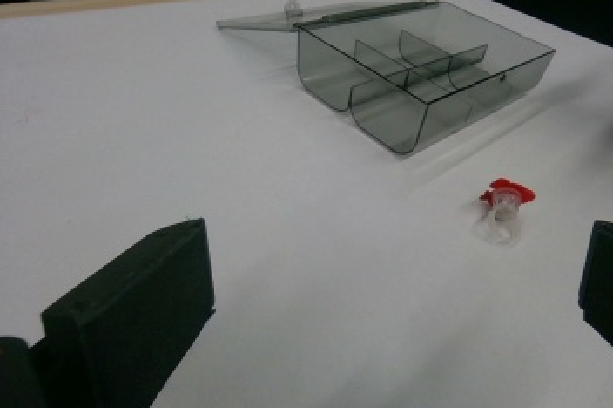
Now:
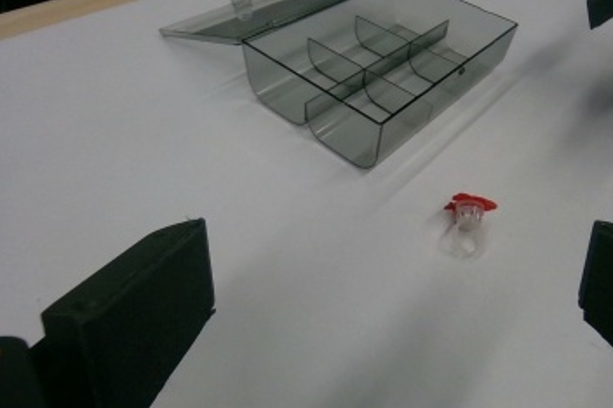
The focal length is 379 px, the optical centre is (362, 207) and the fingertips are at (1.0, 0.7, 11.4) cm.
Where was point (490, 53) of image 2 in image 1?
[528, 70]
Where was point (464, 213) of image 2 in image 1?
[501, 200]
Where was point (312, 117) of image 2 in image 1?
[355, 104]
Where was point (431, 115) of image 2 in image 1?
[467, 120]
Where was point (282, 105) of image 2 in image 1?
[327, 93]
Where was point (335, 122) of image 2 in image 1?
[377, 112]
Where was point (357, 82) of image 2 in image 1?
[400, 82]
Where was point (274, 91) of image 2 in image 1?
[320, 81]
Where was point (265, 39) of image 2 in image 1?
[319, 31]
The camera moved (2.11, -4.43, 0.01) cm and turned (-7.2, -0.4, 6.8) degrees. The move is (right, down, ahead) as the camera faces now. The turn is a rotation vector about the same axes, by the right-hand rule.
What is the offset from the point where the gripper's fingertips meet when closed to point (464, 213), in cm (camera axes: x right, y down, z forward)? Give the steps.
Same point in image 1: (501, 200)
Lens distortion: small
Corrected for the turn = (501, 200) rotated by (7.2, 0.4, -6.8) degrees = (501, 135)
Shift in y = 135 - 213 = -78 px
Pixels from centre = 135 - 207 = -72 px
Depth = (focal length * move down - pixels from centre * move ahead) / shift = (379 * (-4.43) - (-72) * 0.01) / (-78) = (-1678.97 - (-0.72)) / (-78) = -1678.25 / (-78) = 21.5 cm
Right of the camera = (x - centre x) * depth / focal length = (464 - 362) * 21.5 / 379 = 5.8 cm
Down from the camera = (y - centre y) * depth / focal length = (213 - 207) * 21.5 / 379 = 0.3 cm
From the fingertips = (right, down, depth) - fingertips = (5.8, 0.3, 21.5) - (1.0, 0.7, 11.4) = (4.8, -0.4, 10.1) cm
Between the fingers? no
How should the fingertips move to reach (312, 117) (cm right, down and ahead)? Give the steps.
Same point in image 1: (355, 104)
Lens distortion: small
Corrected for the turn = (355, 104) rotated by (7.2, 0.4, -6.8) degrees = (342, 52)
Shift in y = 52 - 117 = -65 px
Pixels from centre = 52 - 207 = -155 px
Depth = (focal length * move down - pixels from centre * move ahead) / shift = (379 * (-4.43) - (-155) * 0.01) / (-65) = (-1678.97 - (-1.55)) / (-65) = -1677.42 / (-65) = 25.8 cm
Right of the camera = (x - centre x) * depth / focal length = (312 - 362) * 25.8 / 379 = -3.4 cm
Down from the camera = (y - centre y) * depth / focal length = (117 - 207) * 25.8 / 379 = -6.1 cm
From the fingertips = (right, down, depth) - fingertips = (-3.4, -6.1, 25.8) - (1.0, 0.7, 11.4) = (-4.4, -6.8, 14.4) cm
Between the fingers? no
